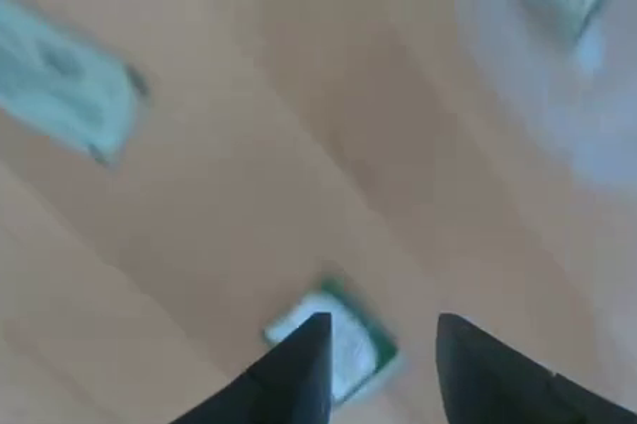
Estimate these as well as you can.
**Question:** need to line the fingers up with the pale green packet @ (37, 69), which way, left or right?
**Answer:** Left

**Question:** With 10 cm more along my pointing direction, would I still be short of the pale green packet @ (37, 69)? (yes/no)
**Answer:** No

